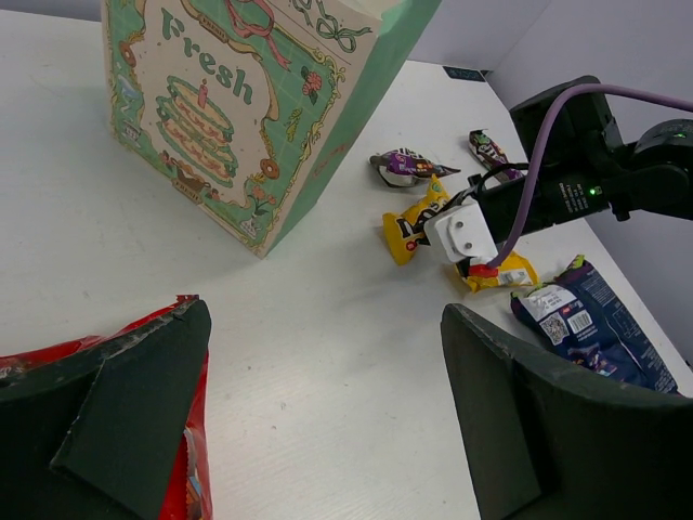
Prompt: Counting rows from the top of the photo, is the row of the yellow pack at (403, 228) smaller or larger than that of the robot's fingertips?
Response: smaller

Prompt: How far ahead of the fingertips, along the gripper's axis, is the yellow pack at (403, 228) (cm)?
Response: 27.2 centimeters

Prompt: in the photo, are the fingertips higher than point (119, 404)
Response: yes

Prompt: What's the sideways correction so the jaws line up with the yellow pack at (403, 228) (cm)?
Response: 8.0 centimeters right

